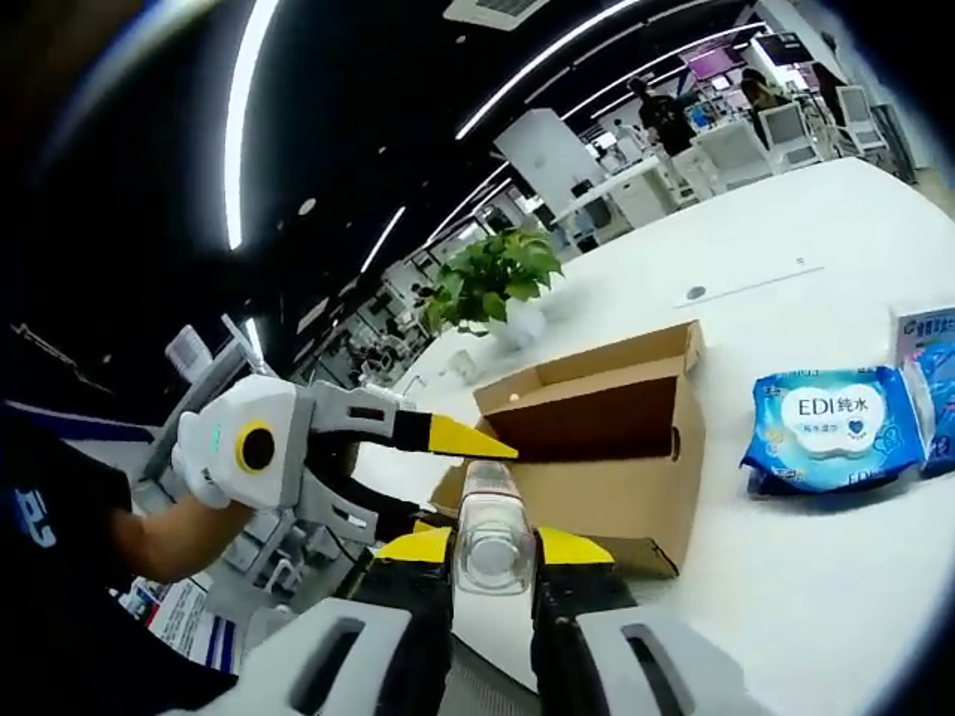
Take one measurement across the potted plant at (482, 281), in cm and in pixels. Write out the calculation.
Real span ≈ 21.7 cm
Edges: (442, 267), (530, 298)
Span in pixels = √((530 - 442)² + (298 - 267)²) = 93 px
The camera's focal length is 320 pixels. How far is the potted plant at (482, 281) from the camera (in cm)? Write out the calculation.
Depth = focal length · real span / span in pixels = 320 · 21.7 / 93 = 74.7 cm
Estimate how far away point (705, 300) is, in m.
0.421
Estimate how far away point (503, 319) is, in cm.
67.0
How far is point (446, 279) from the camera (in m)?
0.678
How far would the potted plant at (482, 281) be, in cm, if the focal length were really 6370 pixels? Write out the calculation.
Depth = focal length · real span / span in pixels = 6370 · 21.7 / 93 = 1486.3 cm
